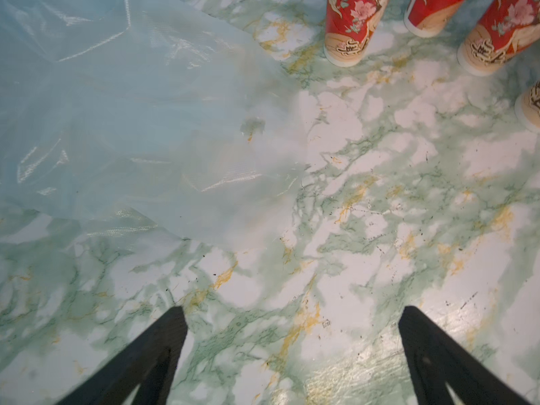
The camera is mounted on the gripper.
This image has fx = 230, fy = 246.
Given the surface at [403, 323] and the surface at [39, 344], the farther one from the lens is the surface at [39, 344].
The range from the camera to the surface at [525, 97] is 10.4in.
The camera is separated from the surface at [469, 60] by 11.1in.
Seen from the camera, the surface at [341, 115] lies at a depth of 11.5in.
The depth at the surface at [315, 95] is 11.8in.
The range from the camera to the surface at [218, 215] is 11.2in.
